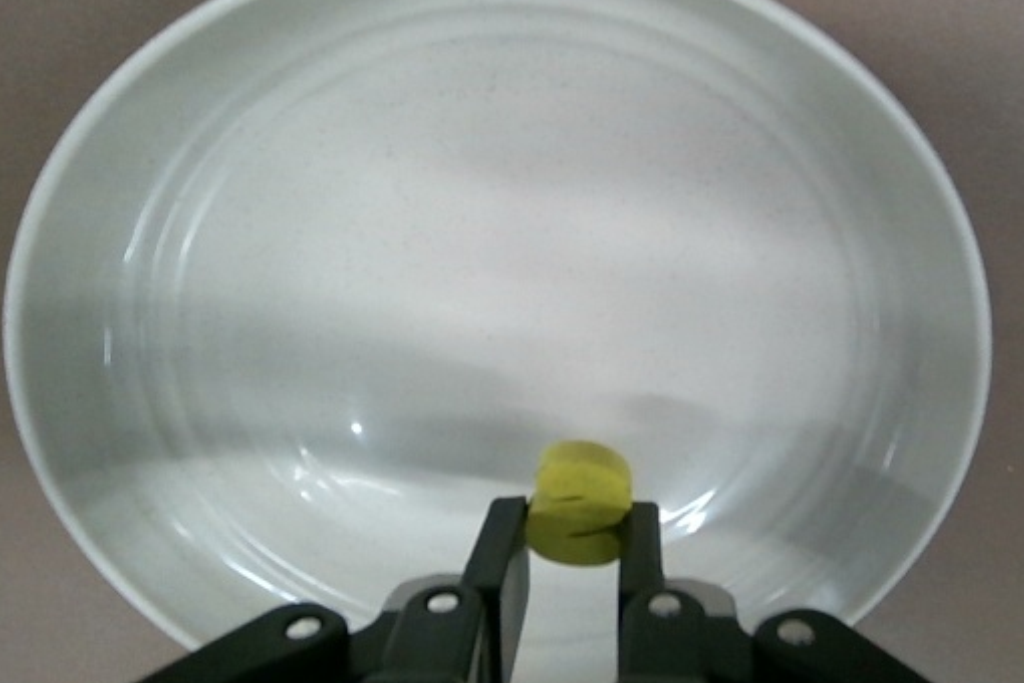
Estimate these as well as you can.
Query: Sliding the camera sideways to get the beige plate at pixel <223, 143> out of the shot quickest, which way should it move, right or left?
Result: right
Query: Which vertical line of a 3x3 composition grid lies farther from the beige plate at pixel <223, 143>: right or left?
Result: right
